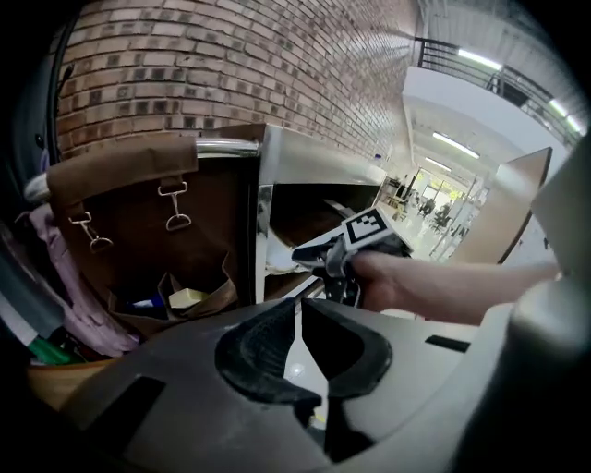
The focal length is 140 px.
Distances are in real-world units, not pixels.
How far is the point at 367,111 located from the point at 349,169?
4.737 feet

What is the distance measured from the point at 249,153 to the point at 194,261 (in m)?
0.185

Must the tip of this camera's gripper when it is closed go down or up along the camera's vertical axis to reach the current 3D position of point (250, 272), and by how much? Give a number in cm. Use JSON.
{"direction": "down", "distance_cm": 3.1}

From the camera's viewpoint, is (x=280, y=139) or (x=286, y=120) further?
(x=286, y=120)

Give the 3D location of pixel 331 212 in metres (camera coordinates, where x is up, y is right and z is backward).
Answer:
(0.121, 0.200, -0.780)

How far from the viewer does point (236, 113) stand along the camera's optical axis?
0.467m

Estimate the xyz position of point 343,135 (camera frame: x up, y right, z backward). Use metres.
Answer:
(0.870, 0.421, -1.042)

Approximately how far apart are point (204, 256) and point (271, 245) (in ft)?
0.646

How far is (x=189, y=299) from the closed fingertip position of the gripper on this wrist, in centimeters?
16.5

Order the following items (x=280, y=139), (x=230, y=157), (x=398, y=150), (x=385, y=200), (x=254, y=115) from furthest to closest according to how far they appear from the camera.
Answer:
(x=385, y=200), (x=398, y=150), (x=254, y=115), (x=280, y=139), (x=230, y=157)

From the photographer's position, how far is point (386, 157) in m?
2.215

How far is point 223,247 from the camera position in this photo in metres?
0.229

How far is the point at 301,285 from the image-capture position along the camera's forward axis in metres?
0.703

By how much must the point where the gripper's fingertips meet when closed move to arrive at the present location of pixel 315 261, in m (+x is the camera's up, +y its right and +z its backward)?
(0.013, 0.020, -0.089)

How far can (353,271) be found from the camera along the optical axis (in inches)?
6.05

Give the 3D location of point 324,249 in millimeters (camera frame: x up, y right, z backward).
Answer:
(-23, 40, -194)

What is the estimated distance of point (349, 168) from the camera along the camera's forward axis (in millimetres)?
329

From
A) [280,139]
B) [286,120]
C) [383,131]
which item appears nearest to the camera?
[280,139]

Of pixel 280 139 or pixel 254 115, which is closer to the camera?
pixel 280 139

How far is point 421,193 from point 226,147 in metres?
5.924

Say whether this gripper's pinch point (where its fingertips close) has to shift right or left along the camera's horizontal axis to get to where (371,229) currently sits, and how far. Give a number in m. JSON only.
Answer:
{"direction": "right", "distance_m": 0.079}

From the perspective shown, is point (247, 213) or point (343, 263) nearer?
point (343, 263)

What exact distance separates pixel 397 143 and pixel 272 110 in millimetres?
3283

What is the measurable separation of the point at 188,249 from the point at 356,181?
18.28 inches

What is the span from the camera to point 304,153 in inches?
7.97

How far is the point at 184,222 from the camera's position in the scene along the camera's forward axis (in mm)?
151

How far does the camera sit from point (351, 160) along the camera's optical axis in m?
0.316
